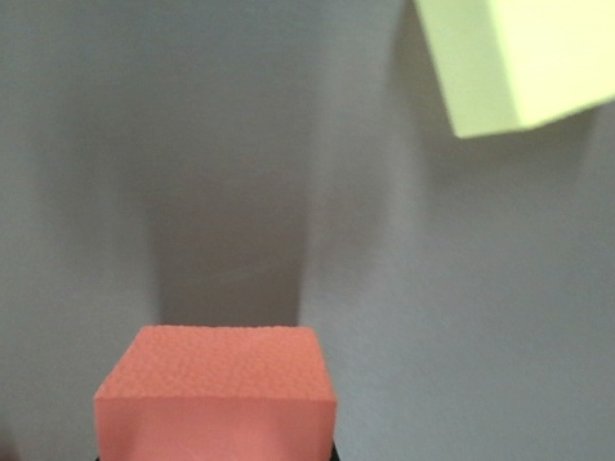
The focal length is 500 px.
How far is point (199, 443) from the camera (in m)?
0.122
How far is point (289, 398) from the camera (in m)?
0.120
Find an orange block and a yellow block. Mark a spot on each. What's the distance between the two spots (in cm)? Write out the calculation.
Orange block: at (214, 416), depth ~ 12.1 cm
Yellow block: at (531, 47), depth ~ 13.5 cm
Difference in the image plane ~ 12.9 cm
Depth difference = 13.5 - 12.1 = 1.4 cm
Total distance = sqrt(difference in the image plane**2 + depth difference**2) = sqrt(12.9**2 + 1.4**2) = 13.0 cm
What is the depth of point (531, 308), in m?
0.212
